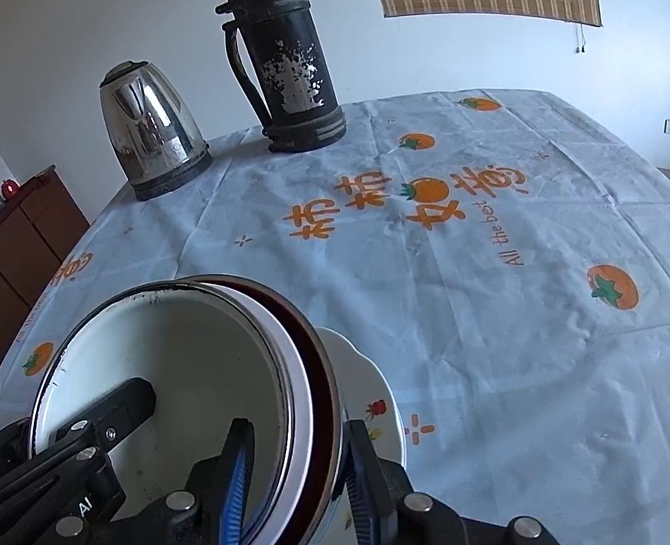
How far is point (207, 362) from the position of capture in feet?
0.421

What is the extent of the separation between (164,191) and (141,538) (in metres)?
0.620

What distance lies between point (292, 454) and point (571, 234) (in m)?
0.341

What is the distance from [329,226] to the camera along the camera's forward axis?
38.2 centimetres

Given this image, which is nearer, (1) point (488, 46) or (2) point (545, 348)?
(2) point (545, 348)

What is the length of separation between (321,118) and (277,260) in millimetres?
290

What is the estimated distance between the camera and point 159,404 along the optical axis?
0.135m

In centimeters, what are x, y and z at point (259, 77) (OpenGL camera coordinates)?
(-10.4, 30.3, -50.6)

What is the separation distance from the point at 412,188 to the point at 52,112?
234.3 centimetres

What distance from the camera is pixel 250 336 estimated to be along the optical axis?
0.109m

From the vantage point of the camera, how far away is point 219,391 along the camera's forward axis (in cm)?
12.7

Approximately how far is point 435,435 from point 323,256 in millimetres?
196

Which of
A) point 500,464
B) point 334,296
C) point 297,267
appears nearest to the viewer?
point 500,464

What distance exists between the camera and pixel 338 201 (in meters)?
0.417

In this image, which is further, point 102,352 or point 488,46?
point 488,46

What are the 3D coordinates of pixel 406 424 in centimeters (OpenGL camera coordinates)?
(4.5, -9.0, -20.8)

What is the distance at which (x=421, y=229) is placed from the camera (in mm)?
349

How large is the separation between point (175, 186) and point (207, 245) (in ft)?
0.798

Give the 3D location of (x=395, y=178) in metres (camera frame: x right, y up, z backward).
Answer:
(0.074, 0.114, -0.435)

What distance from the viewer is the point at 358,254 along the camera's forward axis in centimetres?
34.0

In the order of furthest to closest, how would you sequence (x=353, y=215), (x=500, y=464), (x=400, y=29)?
(x=400, y=29), (x=353, y=215), (x=500, y=464)

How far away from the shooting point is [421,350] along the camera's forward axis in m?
0.247

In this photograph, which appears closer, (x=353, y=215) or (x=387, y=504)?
(x=387, y=504)
